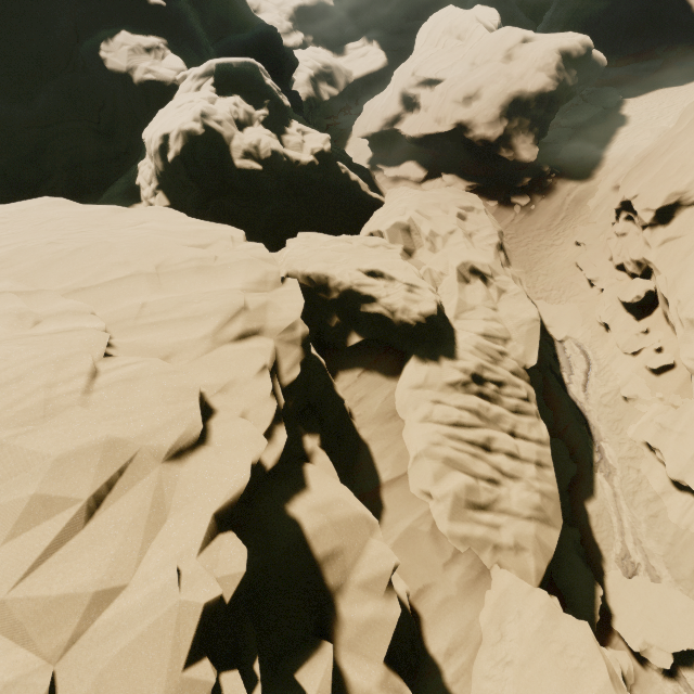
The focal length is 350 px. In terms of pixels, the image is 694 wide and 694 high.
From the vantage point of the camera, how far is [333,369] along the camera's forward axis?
11789 mm

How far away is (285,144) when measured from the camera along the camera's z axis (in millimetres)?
16578

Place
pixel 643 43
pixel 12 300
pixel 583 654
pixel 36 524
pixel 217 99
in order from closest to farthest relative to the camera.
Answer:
pixel 36 524 → pixel 12 300 → pixel 583 654 → pixel 217 99 → pixel 643 43

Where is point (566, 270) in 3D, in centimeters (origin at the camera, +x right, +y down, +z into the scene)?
(1232, -429, 1947)

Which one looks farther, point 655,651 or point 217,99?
point 217,99

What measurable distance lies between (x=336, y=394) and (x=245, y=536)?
5.08 metres

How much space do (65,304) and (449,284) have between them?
12.1 m

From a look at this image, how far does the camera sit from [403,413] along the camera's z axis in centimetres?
1081

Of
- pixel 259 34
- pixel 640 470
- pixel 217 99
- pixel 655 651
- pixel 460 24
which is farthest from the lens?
pixel 460 24

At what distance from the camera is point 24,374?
553cm

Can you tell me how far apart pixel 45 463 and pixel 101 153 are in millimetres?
19901

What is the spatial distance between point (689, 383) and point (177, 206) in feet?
72.1

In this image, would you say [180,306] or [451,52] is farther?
[451,52]

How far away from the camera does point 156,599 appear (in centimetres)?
426

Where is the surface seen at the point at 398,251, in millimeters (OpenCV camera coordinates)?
(2107, -3926, 14195)

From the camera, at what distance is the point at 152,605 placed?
13.8ft

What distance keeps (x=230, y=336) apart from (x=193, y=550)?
4500 millimetres

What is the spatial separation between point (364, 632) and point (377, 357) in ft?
24.3

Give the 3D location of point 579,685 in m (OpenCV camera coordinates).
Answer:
(4.81, 7.01, 7.18)

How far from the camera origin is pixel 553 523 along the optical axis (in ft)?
34.6

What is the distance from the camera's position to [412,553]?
869cm

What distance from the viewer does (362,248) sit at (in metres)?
13.7
